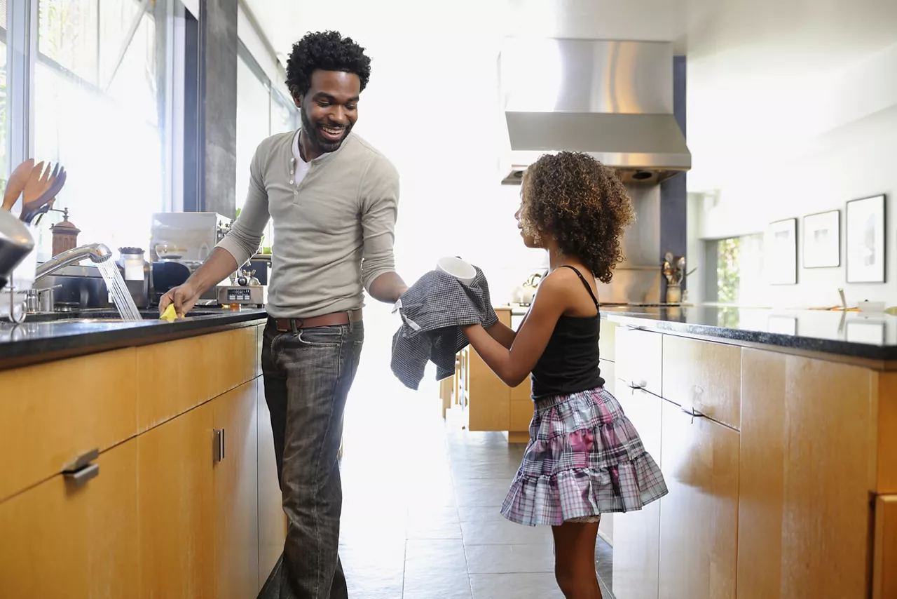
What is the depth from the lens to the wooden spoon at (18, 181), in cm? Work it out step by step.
Edge pixels: (30, 159), (4, 209)
True span across the line of sight ≈ 12.2 cm
Apparent span = √((30 - 4)² + (209 - 159)²) = 56 px
Focal length ≈ 680 px
Depth = focal length · true span / apparent span = 680 · 12.2 / 56 = 148.1 cm
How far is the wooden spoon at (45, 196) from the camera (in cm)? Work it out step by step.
Edge pixels: (65, 171), (23, 221)
True span across the line of sight ≈ 14.8 cm
Apparent span = √((65 - 23)² + (221 - 171)²) = 65 px
Depth = focal length · true span / apparent span = 680 · 14.8 / 65 = 154.8 cm
